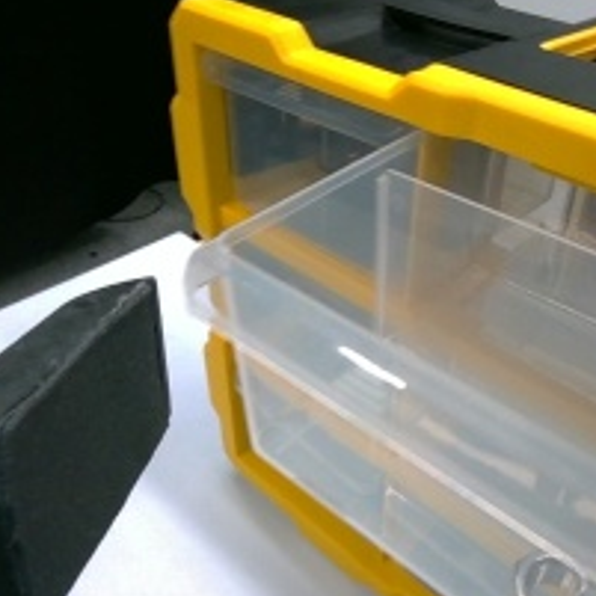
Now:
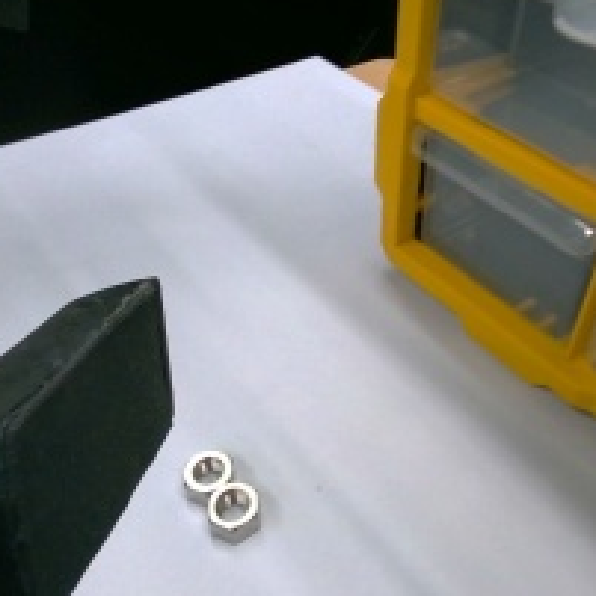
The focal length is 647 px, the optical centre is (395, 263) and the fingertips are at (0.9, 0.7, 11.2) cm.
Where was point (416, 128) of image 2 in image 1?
[236, 371]
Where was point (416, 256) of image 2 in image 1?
[253, 466]
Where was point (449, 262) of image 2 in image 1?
[278, 473]
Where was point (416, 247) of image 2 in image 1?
[251, 458]
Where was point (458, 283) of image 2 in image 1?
[288, 492]
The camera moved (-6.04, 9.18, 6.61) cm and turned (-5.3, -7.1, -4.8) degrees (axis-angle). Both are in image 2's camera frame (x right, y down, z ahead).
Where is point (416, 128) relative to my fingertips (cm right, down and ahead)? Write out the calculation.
Match in image 1: (236, 371)
Lens distortion: small
With the camera's turn undone = (236, 371) rotated by (5.3, 7.1, 4.8) degrees = (314, 299)
Shift in y = 299 − 128 = 171 px
Pixels from centre = 299 − 263 = 36 px
Depth = (focal length × move down − pixels from centre × move ahead) ÷ shift = (647 × 9.18 − 36 × 6.61) ÷ 171 = (5939.46 − 237.96) ÷ 171 = 5701.5 ÷ 171 = 33.3 cm
Right of the camera = (x − centre x) × depth ÷ focal length = (416 − 395) × 33.3 ÷ 647 = 1.1 cm
Down from the camera = (y − centre y) × depth ÷ focal length = (128 − 263) × 33.3 ÷ 647 = -6.9 cm
Offset = (right, down, depth) − fingertips = (1.1, -6.9, 33.3) − (0.9, 0.7, 11.2) = (0.2, -7.6, 22.1) cm
If I closed now, would that point be between the fingertips? no
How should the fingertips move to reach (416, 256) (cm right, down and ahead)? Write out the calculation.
Match in image 1: (253, 466)
Lens distortion: small
With the camera's turn undone = (253, 466) rotated by (5.3, 7.1, 4.8) degrees = (324, 390)
Shift in y = 390 − 256 = 134 px
Pixels from centre = 390 − 263 = 127 px
Depth = (focal length × move down − pixels from centre × move ahead) ÷ shift = (647 × 9.18 − 127 × 6.61) ÷ 134 = (5939.46 − 839.47) ÷ 134 = 5099.99 ÷ 134 = 38.1 cm
Right of the camera = (x − centre x) × depth ÷ focal length = (416 − 395) × 38.1 ÷ 647 = 1.2 cm
Down from the camera = (y − centre y) × depth ÷ focal length = (256 − 263) × 38.1 ÷ 647 = -0.4 cm
Offset = (right, down, depth) − fingertips = (1.2, -0.4, 38.1) − (0.9, 0.7, 11.2) = (0.3, -1.1, 26.9) cm
If I closed now, would that point be between the fingertips? no
